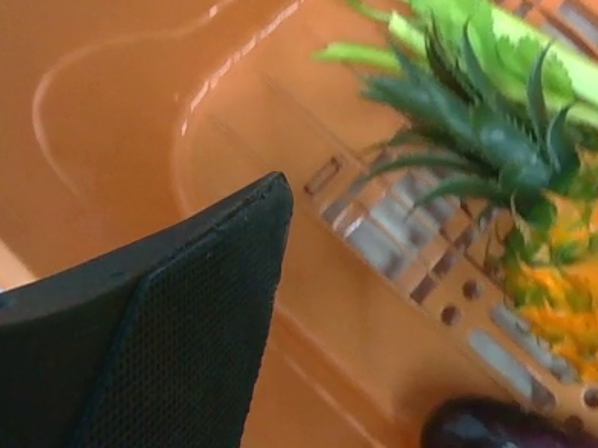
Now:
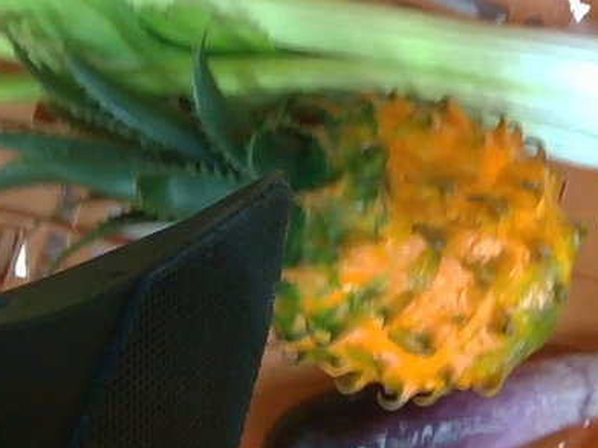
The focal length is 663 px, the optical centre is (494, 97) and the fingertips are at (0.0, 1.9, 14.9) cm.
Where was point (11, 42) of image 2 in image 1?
[421, 27]
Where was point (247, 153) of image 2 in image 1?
[546, 135]
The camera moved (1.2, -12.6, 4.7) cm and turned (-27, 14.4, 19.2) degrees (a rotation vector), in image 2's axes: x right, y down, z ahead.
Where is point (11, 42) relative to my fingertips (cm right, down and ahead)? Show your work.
Match in image 1: (421, 27)
Lens distortion: small
Corrected for the turn = (421, 27) rotated by (27, -14.4, -19.2) degrees = (127, -277)
Disparity in y = -277 - 42 = -319 px
Pixels from centre = -277 - 97 = -374 px
Depth = (focal length · move down - pixels from centre · move ahead) / disparity = (663 · (-12.6) - (-374) · 4.7) / (-319) = (-8353.8 - (-1757.8)) / (-319) = -6596 / (-319) = 20.7 cm
Right of the camera ≈ -15.3 cm
Down from the camera ≈ -1.8 cm
From the fingertips = (right, down, depth) - fingertips = (-15.3, -1.8, 20.7) - (0.0, 1.9, 14.9) = (-15.3, -3.7, 5.8) cm
Between the fingers? no
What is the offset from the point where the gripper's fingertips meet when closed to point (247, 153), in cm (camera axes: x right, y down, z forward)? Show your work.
Match in image 1: (546, 135)
Lens distortion: small
Corrected for the turn = (546, 135) rotated by (27, -14.4, -19.2) degrees = (329, -183)
Disparity in y = -183 - 153 = -336 px
Pixels from centre = -183 - 97 = -280 px
Depth = (focal length · move down - pixels from centre · move ahead) / disparity = (663 · (-12.6) - (-280) · 4.7) / (-336) = (-8353.8 - (-1316)) / (-336) = -7037.8 / (-336) = 20.9 cm
Right of the camera = (x - centre x) · depth / focal length = (247 - 494) · 20.9 / 663 = -7.8 cm
Down from the camera = (y - centre y) · depth / focal length = (153 - 97) · 20.9 / 663 = 1.8 cm
From the fingertips = (right, down, depth) - fingertips = (-7.8, 1.8, 20.9) - (0.0, 1.9, 14.9) = (-7.8, -0.1, 6.0) cm
Between the fingers? no
